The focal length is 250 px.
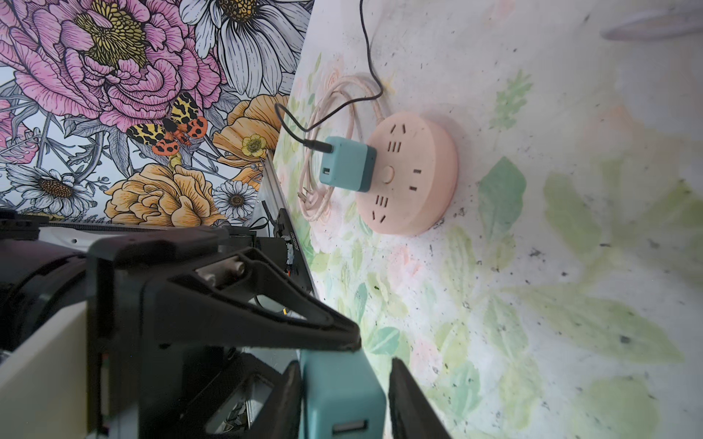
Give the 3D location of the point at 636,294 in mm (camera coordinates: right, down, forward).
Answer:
(140, 29, 118)

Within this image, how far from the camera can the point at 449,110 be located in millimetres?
207

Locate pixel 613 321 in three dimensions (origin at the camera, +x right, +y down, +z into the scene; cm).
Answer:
(13.5, 4.3, 12.3)

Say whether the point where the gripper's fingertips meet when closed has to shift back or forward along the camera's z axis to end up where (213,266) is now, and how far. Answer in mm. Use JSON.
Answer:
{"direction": "forward", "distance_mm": 19}

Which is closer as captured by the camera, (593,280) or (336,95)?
(593,280)

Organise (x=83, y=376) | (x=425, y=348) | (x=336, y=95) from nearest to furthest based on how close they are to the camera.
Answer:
(x=83, y=376)
(x=425, y=348)
(x=336, y=95)

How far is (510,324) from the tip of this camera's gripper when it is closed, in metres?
0.13

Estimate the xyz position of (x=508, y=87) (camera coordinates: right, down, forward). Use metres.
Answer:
(0.113, -0.091, 0.170)

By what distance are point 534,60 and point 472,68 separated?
0.04 m

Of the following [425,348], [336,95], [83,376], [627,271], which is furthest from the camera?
[336,95]

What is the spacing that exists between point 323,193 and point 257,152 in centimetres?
34.3

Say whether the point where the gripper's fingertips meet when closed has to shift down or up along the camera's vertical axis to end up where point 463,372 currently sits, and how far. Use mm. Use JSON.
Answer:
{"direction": "down", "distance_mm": 51}

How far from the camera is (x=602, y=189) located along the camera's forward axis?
0.13 metres

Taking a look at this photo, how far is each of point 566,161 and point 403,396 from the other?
154mm

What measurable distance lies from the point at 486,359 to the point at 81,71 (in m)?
0.70

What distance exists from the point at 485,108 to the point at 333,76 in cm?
26.6

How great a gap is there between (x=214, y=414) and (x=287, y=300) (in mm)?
59

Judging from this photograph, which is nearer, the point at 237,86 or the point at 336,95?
the point at 336,95

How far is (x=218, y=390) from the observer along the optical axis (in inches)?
5.15

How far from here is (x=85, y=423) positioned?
0.10m

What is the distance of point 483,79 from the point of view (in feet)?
0.60

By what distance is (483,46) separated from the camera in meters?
0.19

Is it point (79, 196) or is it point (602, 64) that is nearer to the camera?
point (602, 64)

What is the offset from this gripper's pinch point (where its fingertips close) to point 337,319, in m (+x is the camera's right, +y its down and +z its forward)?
(-0.004, -0.011, 0.022)

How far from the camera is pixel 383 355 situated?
25.7 cm

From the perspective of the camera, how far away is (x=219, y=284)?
116 millimetres

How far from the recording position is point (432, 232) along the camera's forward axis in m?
0.21
